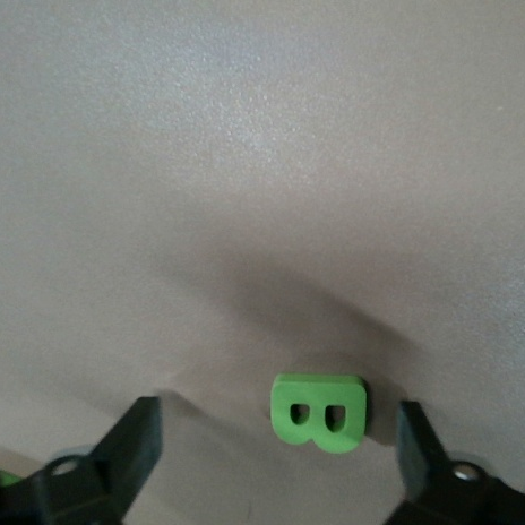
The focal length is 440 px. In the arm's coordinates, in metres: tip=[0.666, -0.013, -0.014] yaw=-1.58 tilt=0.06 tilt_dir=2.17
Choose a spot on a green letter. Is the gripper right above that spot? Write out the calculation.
Green letter: at (320, 412)
Going straight down, the gripper lands at: (279, 424)
Gap right in the image ≈ 0.016 m
Gap up in the image ≈ 0.013 m
Image right, in the arm's axes = (cos(yaw), sin(yaw)) = (cos(-1.58), sin(-1.58)) = (-0.009, -1.000)
Image up, in the arm's axes = (-sin(yaw), cos(yaw)) = (1.000, -0.009)
Move = gap right × image right + gap up × image up = 0.016 × (-0.009, -1.000) + 0.013 × (1.000, -0.009) = (0.013, -0.016) m
Goal = tip + move = (0.666, -0.013) + (0.013, -0.016) = (0.679, -0.029) m
Distance to move = √(0.013² + (-0.016)²) = 0.021 m
Lined up (within 0.02 m)? 0.021 ≥ 0.02, so no
